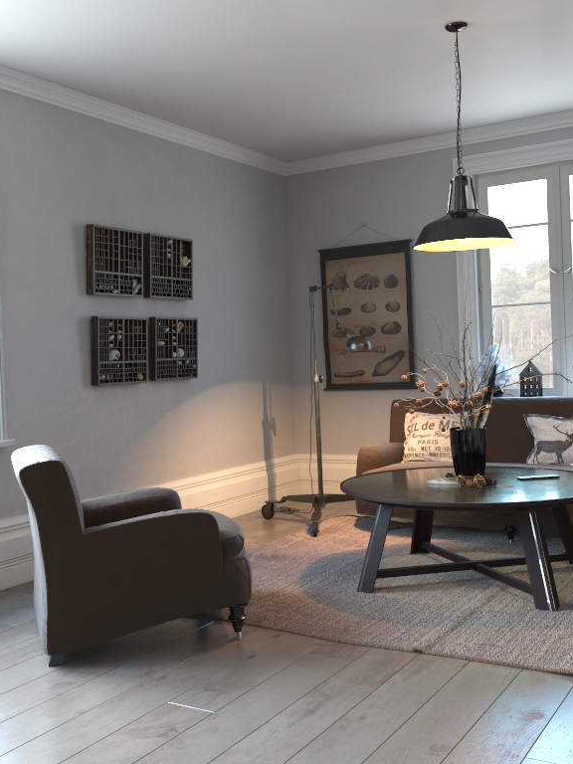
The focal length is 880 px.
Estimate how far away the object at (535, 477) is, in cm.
441.9
